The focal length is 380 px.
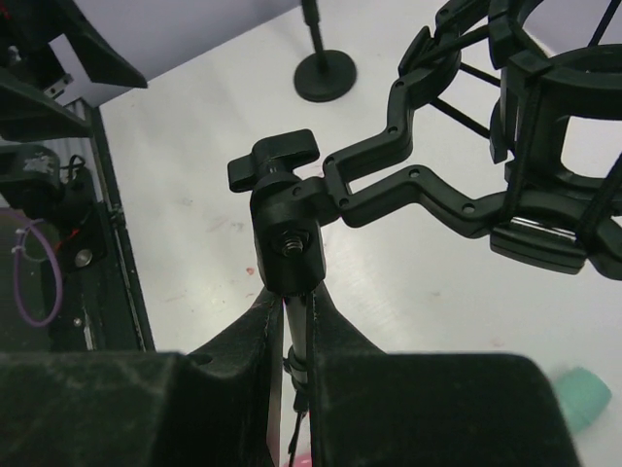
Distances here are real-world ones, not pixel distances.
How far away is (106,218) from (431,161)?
523 mm

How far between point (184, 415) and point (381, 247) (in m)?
0.47

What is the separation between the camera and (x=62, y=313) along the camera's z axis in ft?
1.84

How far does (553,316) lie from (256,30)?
711mm

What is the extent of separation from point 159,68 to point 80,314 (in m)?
0.52

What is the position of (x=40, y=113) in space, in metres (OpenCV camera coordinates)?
(-0.242, -0.108, 0.333)

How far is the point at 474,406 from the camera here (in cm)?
3.1

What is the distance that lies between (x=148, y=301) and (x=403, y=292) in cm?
35.6

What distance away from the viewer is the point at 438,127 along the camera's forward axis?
566 mm

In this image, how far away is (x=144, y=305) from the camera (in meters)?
0.54

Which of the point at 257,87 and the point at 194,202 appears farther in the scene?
the point at 257,87

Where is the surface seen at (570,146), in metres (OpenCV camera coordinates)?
(0.348, -0.121, 0.512)

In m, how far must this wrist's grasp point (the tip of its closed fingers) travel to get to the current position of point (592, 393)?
0.36

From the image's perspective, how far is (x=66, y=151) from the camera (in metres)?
0.71

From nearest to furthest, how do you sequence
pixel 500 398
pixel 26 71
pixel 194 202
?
1. pixel 500 398
2. pixel 26 71
3. pixel 194 202

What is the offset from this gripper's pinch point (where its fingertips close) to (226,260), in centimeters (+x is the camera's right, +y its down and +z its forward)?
(-11.8, 1.6, 39.6)

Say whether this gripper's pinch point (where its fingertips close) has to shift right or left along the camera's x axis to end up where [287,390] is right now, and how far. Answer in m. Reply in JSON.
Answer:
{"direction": "left", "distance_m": 0.025}

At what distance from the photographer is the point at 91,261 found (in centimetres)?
58.6

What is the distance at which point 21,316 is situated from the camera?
0.57 m

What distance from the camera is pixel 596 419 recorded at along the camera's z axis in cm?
37.7

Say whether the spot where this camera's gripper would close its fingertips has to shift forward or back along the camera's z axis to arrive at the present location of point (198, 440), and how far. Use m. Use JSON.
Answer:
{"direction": "back", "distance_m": 0.103}

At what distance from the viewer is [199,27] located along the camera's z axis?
2.490 feet

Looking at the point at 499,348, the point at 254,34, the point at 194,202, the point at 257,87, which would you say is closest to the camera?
the point at 499,348

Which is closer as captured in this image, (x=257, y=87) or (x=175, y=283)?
(x=175, y=283)

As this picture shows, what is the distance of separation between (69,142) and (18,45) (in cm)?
41.3

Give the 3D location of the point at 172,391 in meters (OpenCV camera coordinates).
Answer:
(-0.014, 0.015, 0.038)

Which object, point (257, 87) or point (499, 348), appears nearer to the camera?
point (499, 348)
